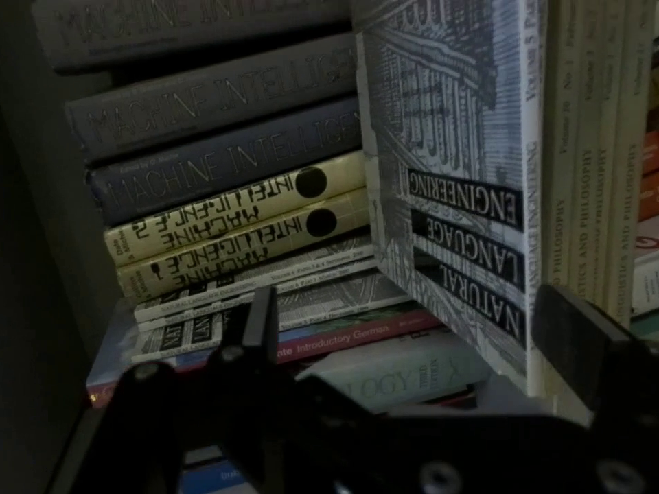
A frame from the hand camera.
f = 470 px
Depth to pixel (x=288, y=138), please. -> Roughly 32.8 centimeters
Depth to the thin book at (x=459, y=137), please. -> Roughly 19.8 centimeters
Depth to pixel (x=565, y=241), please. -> Roughly 19.5 centimeters
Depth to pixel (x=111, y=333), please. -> Roughly 34.4 centimeters
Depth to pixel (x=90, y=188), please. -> Roughly 30.7 centimeters
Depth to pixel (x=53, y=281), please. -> Roughly 46.1 centimeters
